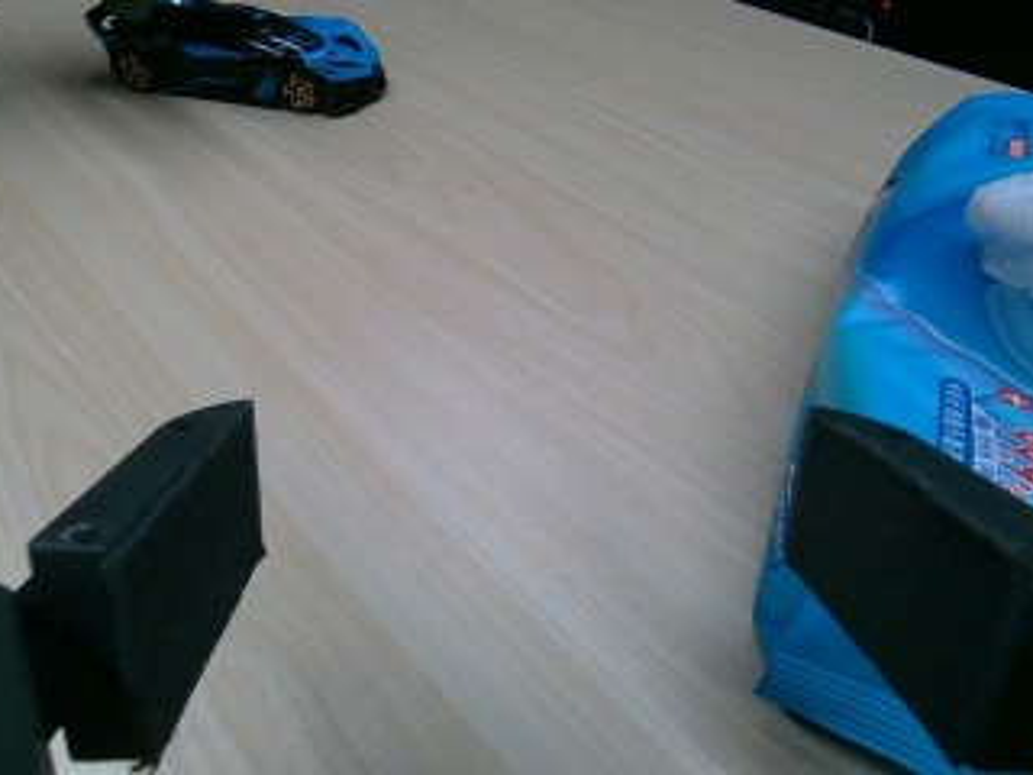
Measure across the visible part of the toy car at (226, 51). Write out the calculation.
True span ≈ 14.7 cm
Edges: (96, 33), (384, 74)
Span in pixels = √((384 - 96)² + (74 - 33)²) = 291 px
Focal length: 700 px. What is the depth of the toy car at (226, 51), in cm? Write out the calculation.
Depth = focal length × true span / span in pixels = 700 × 14.7 / 291 = 35.4 cm
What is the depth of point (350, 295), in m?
0.25
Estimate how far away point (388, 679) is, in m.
0.16
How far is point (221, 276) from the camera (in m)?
0.26
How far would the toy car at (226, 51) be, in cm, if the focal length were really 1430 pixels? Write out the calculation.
Depth = focal length × true span / span in pixels = 1430 × 14.7 / 291 = 72.2 cm
